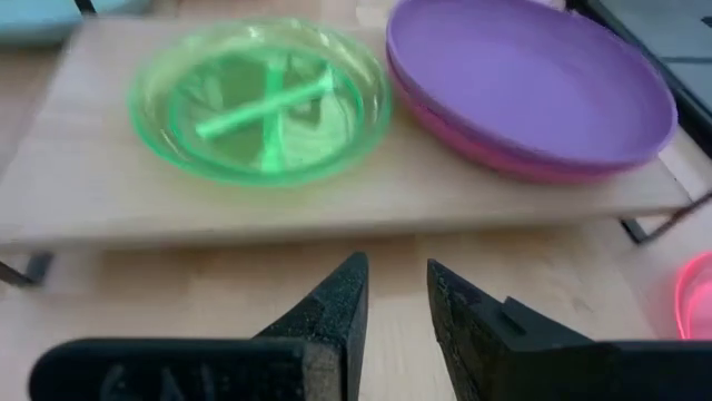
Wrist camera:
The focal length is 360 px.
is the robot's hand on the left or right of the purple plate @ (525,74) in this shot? Left
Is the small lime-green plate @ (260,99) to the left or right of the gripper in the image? Left
